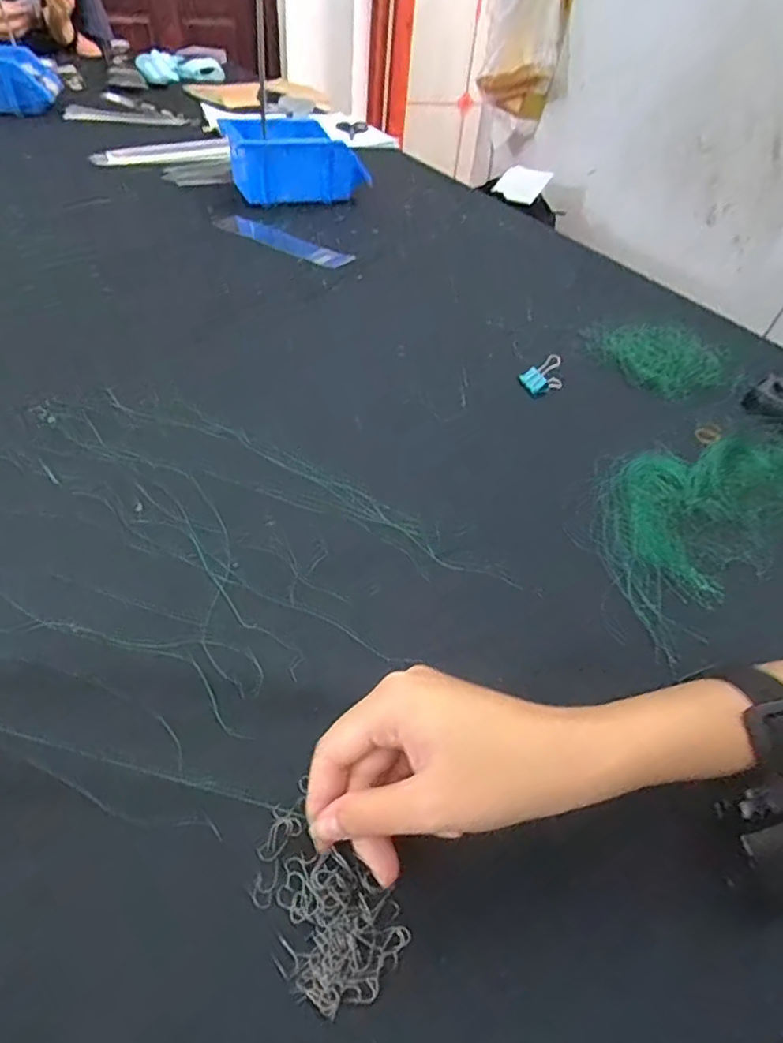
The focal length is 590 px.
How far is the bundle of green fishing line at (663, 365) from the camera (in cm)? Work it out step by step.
Opposite edges: (583, 333), (723, 383)
True size ~ 14.0 cm
Size in the image = sqrt((723 - 583)**2 + (383 - 333)**2) = 149 px
Distance = focal length * true size / size in the image = 590 * 14.0 / 149 = 55.4 cm
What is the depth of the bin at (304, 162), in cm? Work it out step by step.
Opposite edges: (230, 171), (366, 167)
True size ~ 18.2 cm
Size in the image = sqrt((366 - 230)**2 + (171 - 167)**2) = 136 px
Distance = focal length * true size / size in the image = 590 * 18.2 / 136 = 79.0 cm
